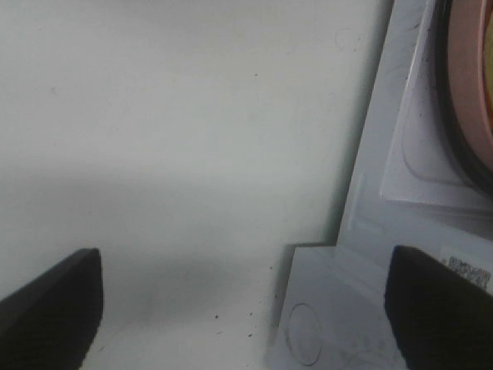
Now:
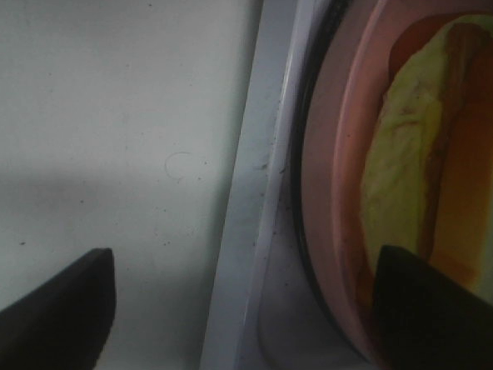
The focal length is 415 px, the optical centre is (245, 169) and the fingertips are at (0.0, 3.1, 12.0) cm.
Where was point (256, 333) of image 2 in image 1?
[401, 148]
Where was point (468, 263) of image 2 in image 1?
out of view
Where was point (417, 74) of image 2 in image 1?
out of view
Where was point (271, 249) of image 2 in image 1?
[416, 84]
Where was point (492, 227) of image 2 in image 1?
out of view
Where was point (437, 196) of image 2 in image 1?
out of view
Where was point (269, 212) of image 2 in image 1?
[418, 56]
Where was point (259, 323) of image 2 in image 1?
[403, 141]
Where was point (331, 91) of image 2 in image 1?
out of view
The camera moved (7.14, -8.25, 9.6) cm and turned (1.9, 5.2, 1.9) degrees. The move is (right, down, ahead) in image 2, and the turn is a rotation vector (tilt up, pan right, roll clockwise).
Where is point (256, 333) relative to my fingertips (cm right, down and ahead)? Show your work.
In image 1: (401, 148)
Lens distortion: small
With the camera's turn undone = (401, 148) rotated by (-1.9, -5.2, -1.9) degrees = (359, 158)
Shift in y = 158 - 333 = -175 px
Pixels from centre = 158 - 169 = -11 px
Depth = (focal length * move down - pixels from centre * move ahead) / shift = (415 * (-8.25) - (-11) * 9.6) / (-175) = (-3423.75 - (-105.6)) / (-175) = -3318.15 / (-175) = 19.0 cm
Right of the camera = (x - centre x) * depth / focal length = (256 - 245) * 19.0 / 415 = 0.5 cm
Down from the camera = (y - centre y) * depth / focal length = (333 - 169) * 19.0 / 415 = 7.5 cm
From the fingertips = (right, down, depth) - fingertips = (0.5, 7.5, 19.0) - (0.0, 3.1, 12.0) = (0.5, 4.4, 7.0) cm
Would the fingertips close on that exact spot? no
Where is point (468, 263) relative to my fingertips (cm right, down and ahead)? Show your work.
In image 1: out of view, so can't triangulate
Estimated depth: about 15.4 cm
Right of the camera = (x - centre x) * depth / focal length = (468 - 245) * 15.4 / 415 = 8.3 cm
Down from the camera = (y - centre y) * depth / focal length = (263 - 169) * 15.4 / 415 = 3.5 cm
From the fingertips = (right, down, depth) - fingertips = (8.3, 3.5, 15.4) - (0.0, 3.1, 12.0) = (8.3, 0.4, 3.4) cm
Would the fingertips close on that exact spot? no
